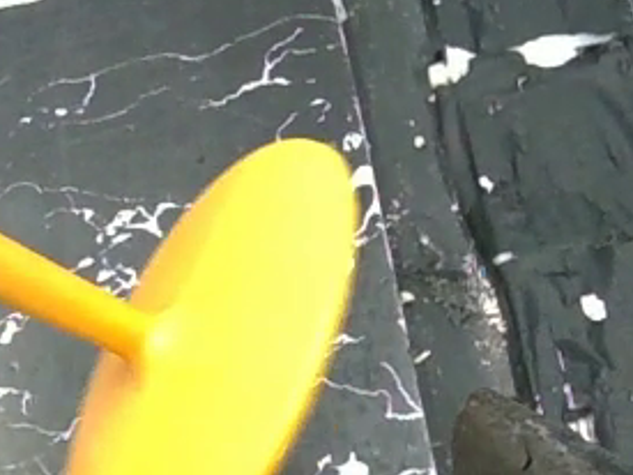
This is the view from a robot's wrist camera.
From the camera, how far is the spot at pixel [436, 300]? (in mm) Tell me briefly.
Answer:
I'd estimate 313 mm.
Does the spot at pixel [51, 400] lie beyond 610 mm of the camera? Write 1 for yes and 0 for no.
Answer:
0
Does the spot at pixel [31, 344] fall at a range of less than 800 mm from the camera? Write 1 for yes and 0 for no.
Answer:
1
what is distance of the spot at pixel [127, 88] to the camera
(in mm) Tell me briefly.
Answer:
355 mm or so.
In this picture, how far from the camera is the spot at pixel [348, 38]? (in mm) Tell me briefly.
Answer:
Roughly 356 mm from the viewpoint.
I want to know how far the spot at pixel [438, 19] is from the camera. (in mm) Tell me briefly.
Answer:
Approximately 355 mm.
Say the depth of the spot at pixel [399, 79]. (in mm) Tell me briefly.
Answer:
I'd say 347 mm.
